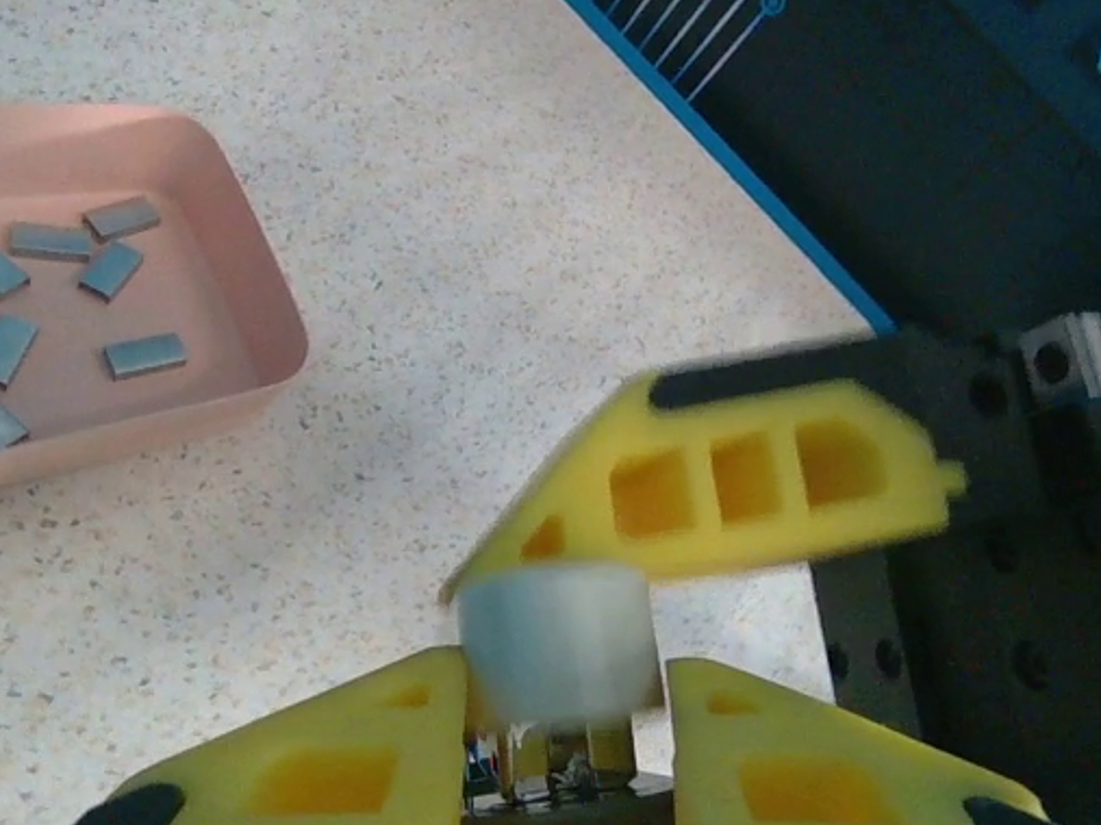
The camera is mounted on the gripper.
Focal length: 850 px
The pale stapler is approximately 0.02 m in width.
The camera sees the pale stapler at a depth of 0.09 m.
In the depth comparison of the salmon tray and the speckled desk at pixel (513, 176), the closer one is the salmon tray.
